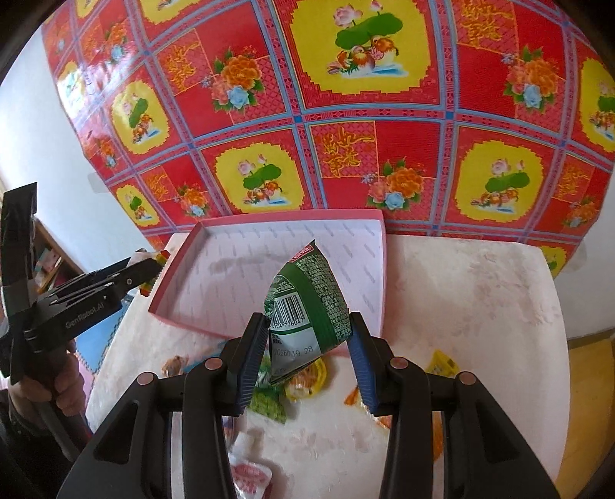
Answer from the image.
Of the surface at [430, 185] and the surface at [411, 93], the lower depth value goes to the surface at [411, 93].
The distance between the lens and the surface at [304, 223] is 0.316 metres.
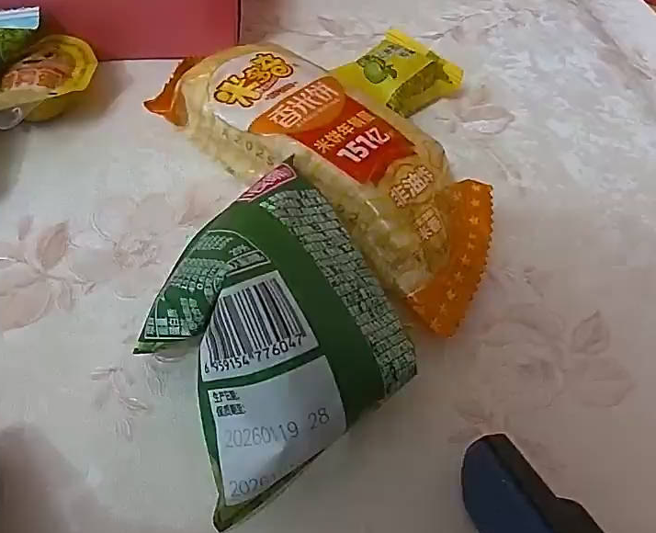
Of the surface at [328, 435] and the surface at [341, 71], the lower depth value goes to the surface at [328, 435].
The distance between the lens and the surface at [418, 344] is 0.133 metres.
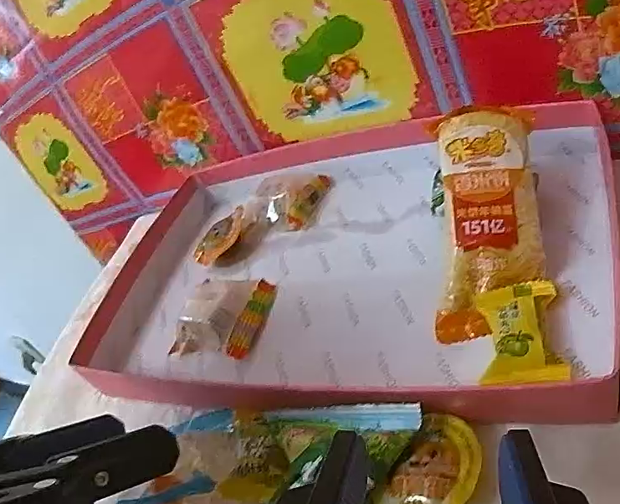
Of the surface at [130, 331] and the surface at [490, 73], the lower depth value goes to the surface at [490, 73].
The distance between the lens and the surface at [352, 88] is 0.290 metres.
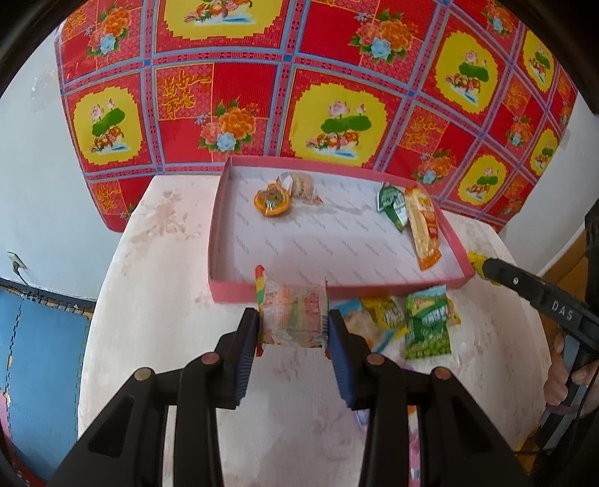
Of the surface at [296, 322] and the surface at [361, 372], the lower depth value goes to the surface at [361, 372].
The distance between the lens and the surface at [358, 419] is 0.124 metres.
